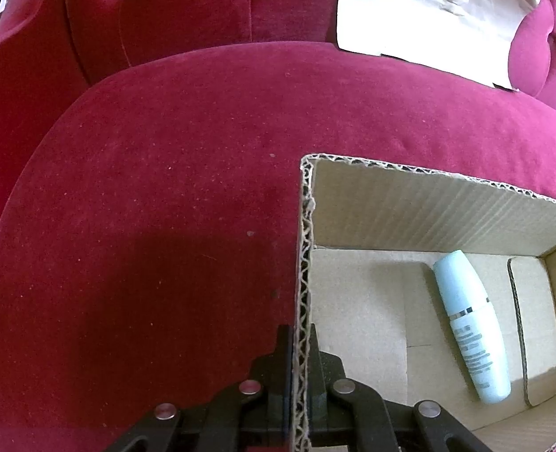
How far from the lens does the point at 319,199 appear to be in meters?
0.11

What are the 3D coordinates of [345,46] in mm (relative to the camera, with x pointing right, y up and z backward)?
(79, 228, -280)

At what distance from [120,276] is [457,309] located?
0.634 feet

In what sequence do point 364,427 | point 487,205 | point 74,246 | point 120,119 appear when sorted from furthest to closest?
1. point 120,119
2. point 74,246
3. point 487,205
4. point 364,427

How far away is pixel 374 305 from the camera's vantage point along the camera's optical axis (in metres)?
0.13

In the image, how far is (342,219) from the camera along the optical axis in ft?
0.41

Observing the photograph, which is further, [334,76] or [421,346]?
[334,76]

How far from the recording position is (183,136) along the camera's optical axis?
0.674ft

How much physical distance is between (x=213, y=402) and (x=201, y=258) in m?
0.09

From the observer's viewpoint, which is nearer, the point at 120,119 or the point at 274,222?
the point at 274,222

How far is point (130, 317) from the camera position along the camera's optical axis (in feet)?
0.43

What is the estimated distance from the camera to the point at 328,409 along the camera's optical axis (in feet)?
0.21

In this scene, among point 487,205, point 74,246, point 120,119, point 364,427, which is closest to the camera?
point 364,427

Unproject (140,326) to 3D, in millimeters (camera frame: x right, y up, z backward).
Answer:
(-77, -53, -130)

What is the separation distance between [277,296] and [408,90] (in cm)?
25.0

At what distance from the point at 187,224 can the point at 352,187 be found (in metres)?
0.10

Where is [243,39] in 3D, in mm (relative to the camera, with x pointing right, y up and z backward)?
(-53, 268, -321)

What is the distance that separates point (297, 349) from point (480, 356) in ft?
0.35

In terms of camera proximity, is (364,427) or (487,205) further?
(487,205)

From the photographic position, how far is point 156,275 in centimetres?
14.5

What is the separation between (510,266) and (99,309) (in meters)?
0.27

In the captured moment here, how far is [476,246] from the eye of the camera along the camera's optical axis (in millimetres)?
135

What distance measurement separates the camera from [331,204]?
117 mm
